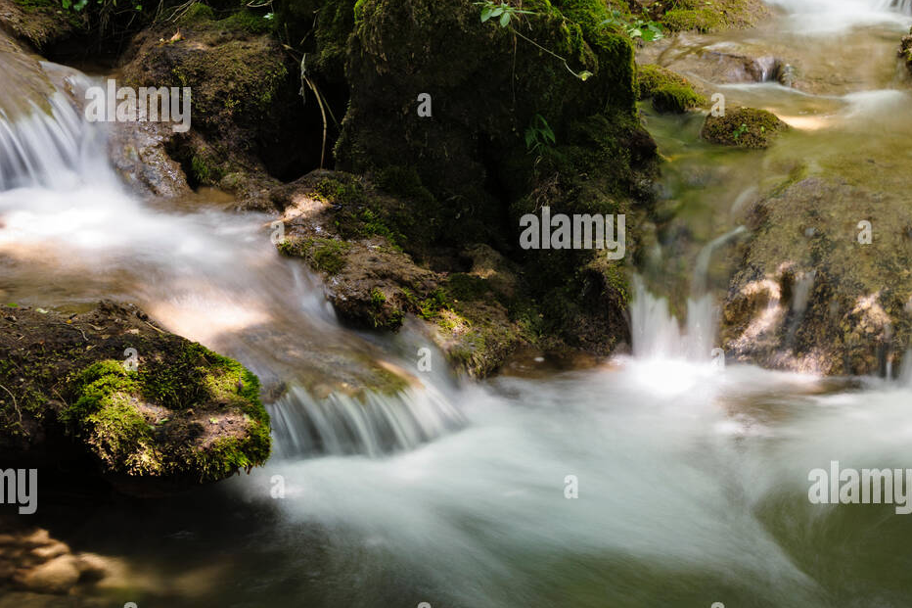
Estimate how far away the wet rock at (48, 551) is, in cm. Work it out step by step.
Edges: (34, 556), (68, 545)
Real size: about 14.6 cm
Apparent size = sqrt((68 - 34)^2 + (556 - 545)^2) = 36 px
Focal length: about 930 px
Distance = focal length * real size / apparent size = 930 * 14.6 / 36 = 377.2 cm
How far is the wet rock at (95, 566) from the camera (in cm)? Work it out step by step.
Edges: (79, 567), (110, 567)
Real size: about 12.8 cm
Apparent size = 110 - 79 = 31 px
Distance = focal length * real size / apparent size = 930 * 12.8 / 31 = 384.0 cm
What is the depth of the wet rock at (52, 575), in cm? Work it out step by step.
Edges: (20, 584), (79, 561)
Real size: about 25.0 cm
Apparent size = sqrt((79 - 20)^2 + (584 - 561)^2) = 63 px
Distance = focal length * real size / apparent size = 930 * 25.0 / 63 = 369.0 cm
